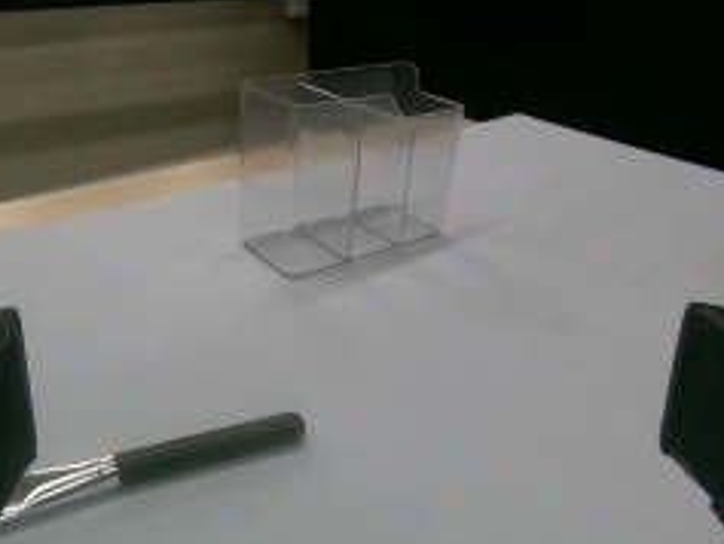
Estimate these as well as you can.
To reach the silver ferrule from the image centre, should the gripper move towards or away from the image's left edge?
towards

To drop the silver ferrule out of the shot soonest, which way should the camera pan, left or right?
right

